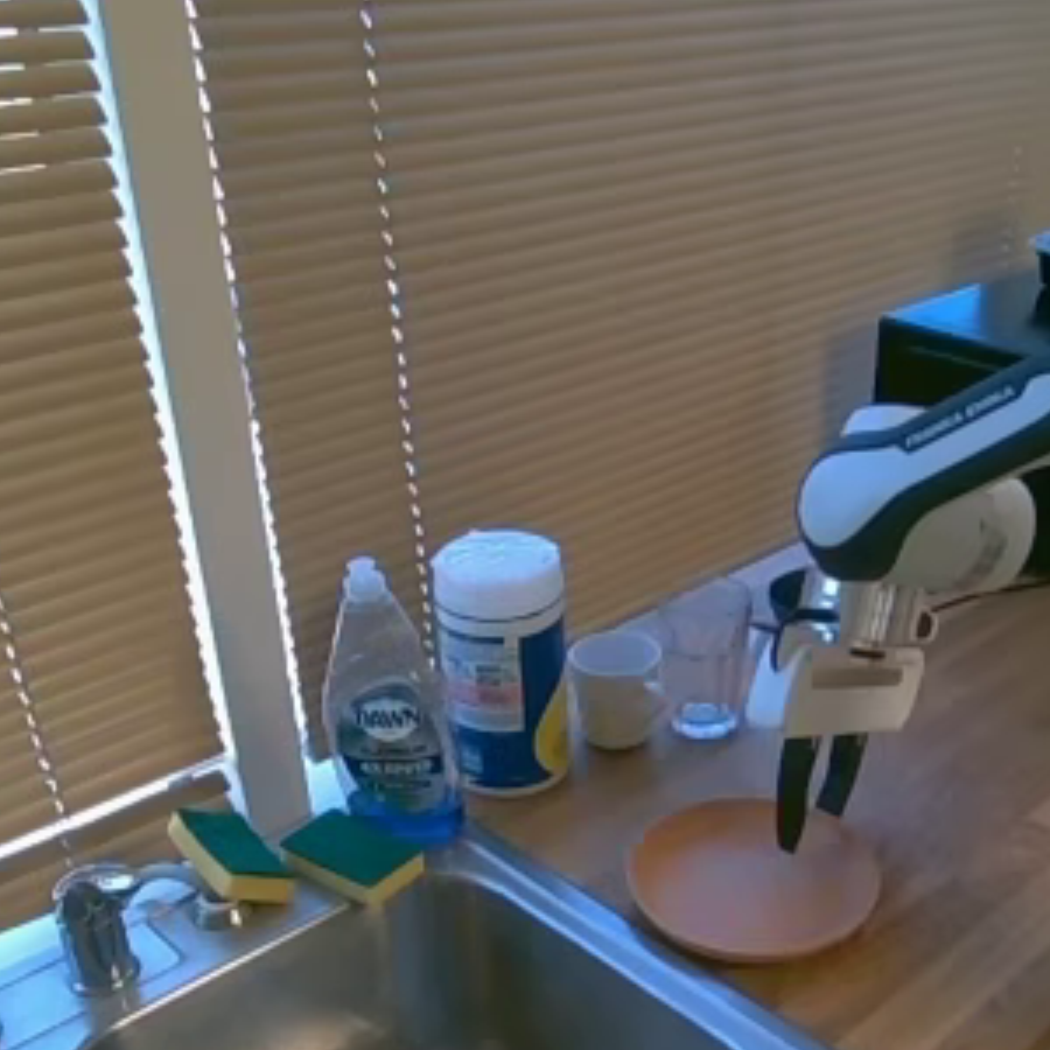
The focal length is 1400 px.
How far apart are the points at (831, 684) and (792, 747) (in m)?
0.057
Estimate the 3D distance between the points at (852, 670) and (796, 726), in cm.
8.0
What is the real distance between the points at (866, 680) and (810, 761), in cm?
8.2
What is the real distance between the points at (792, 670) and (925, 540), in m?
0.146
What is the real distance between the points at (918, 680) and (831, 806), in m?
0.128
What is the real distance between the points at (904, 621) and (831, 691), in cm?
7.8
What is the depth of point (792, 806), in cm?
109.4
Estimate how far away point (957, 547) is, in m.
0.954
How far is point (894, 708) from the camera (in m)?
1.149
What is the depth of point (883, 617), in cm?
105.8
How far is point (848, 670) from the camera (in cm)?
108.5
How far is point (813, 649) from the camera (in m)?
1.034
